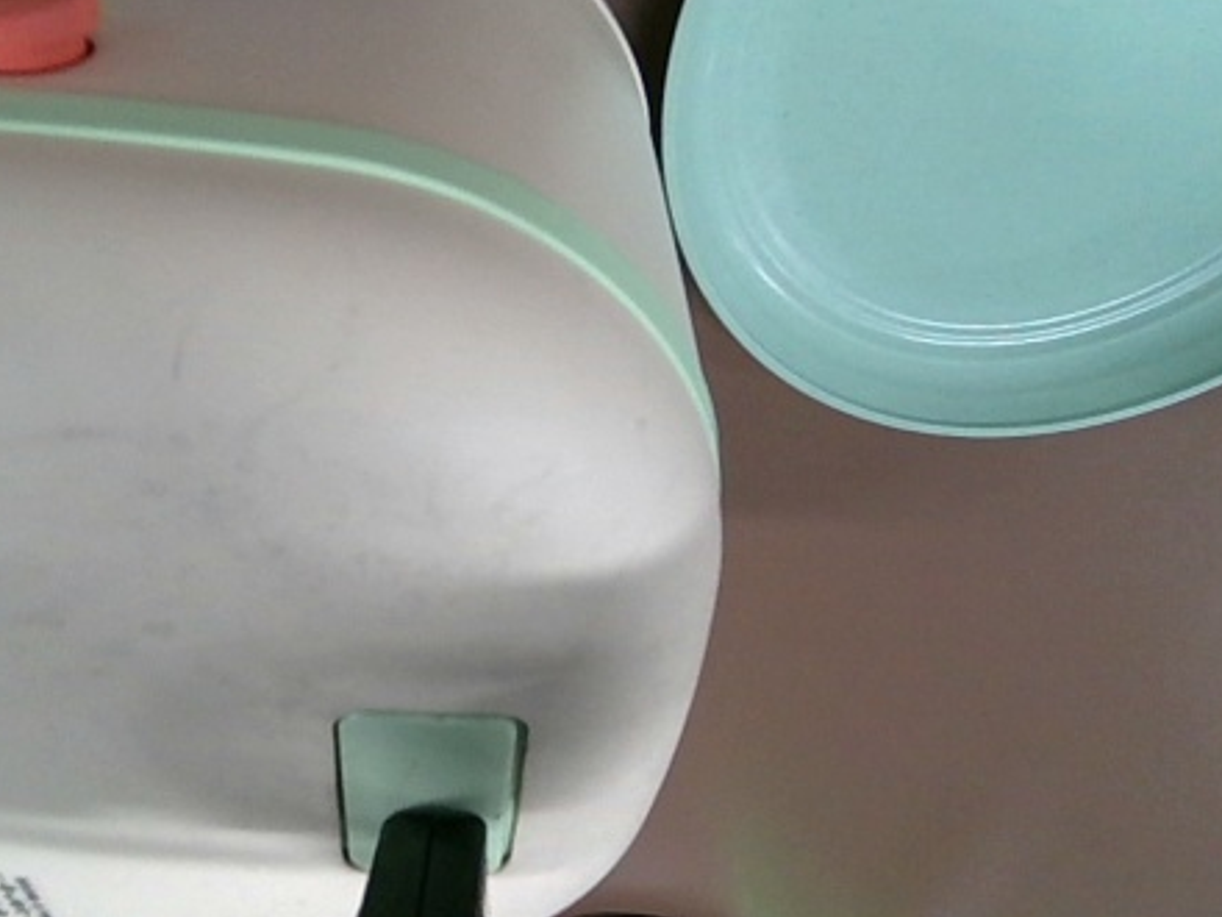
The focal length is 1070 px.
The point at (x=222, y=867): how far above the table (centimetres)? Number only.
18.7
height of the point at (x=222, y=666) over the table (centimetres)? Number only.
18.6
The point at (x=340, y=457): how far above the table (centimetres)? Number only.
18.1
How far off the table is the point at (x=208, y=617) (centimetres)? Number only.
18.5
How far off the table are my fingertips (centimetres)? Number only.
18.8
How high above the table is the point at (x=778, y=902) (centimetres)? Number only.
0.0
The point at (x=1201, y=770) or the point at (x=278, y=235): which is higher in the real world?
point at (x=278, y=235)
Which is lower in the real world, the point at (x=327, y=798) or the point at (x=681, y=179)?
point at (x=681, y=179)
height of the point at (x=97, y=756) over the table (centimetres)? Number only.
18.7
